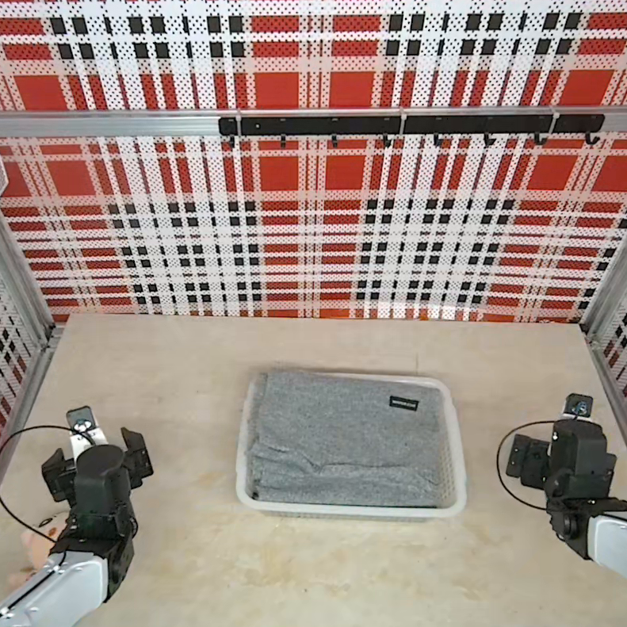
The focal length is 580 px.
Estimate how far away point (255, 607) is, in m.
0.873
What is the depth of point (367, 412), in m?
0.961
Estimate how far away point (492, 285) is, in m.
1.217
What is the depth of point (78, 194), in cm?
104.4
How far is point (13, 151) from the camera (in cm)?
96.6
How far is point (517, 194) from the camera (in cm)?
104.8
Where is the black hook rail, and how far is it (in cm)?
(281, 128), 90.6 cm
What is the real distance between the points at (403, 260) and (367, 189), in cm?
19.3
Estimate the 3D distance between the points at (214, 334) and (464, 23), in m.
0.701
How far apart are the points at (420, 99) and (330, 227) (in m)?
0.287
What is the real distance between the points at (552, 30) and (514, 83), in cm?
8.1
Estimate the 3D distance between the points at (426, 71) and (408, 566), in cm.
75.7
